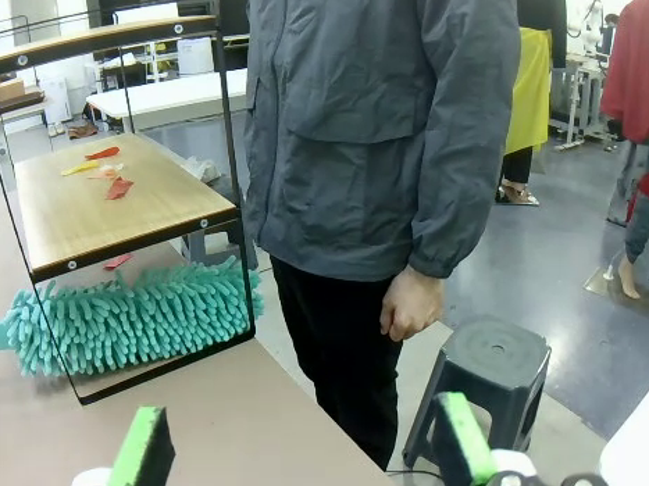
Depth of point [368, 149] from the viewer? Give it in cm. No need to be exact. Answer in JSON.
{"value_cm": 62}
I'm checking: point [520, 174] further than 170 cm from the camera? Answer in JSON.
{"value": true}
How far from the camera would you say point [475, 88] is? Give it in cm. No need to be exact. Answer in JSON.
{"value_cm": 51}
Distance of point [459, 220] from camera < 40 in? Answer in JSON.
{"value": true}
